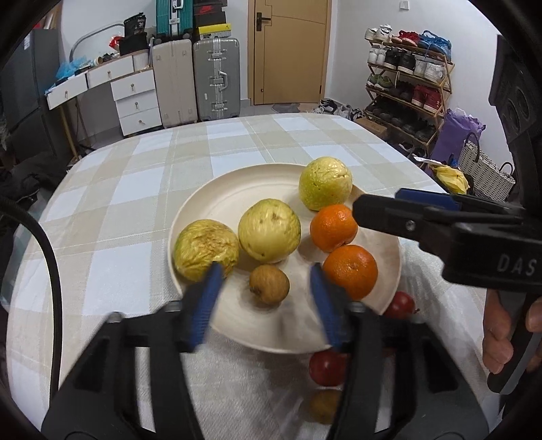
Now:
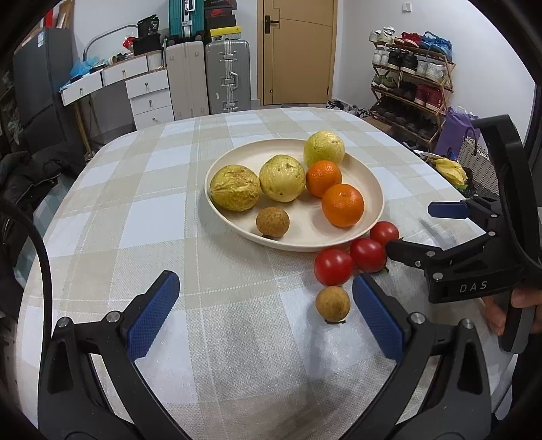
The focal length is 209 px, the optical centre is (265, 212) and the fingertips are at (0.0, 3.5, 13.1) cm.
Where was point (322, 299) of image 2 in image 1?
[317, 409]
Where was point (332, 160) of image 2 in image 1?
[337, 200]
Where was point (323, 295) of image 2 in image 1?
[318, 405]
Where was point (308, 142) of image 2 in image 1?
[305, 173]
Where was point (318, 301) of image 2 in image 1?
[312, 409]
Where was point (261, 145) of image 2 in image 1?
[245, 172]
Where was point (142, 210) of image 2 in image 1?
[104, 263]
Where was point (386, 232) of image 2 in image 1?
[399, 304]
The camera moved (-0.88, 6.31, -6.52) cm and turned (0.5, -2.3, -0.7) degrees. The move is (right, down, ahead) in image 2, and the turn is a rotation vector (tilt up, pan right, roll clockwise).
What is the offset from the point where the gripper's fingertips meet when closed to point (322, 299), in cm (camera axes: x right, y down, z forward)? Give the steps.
Match in image 1: (317, 409)
Lens distortion: too large to triangulate
Estimated depth ≈ 15.1 cm
Right of the camera ≈ 4.5 cm
Down from the camera ≈ 6.9 cm
Offset = (right, down, depth) - fingertips = (4.5, 6.9, 15.1) - (0.0, 3.5, 13.1) = (4.5, 3.4, 2.0) cm
Is that point where the fingertips would close? no
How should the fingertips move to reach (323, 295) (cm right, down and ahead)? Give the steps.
Match in image 1: (318, 405)
Lens distortion: too large to triangulate
Estimated depth ≈ 15.2 cm
Right of the camera ≈ 4.6 cm
Down from the camera ≈ 6.6 cm
Offset = (right, down, depth) - fingertips = (4.6, 6.6, 15.2) - (0.0, 3.5, 13.1) = (4.6, 3.1, 2.1) cm
Is that point where the fingertips would close? no
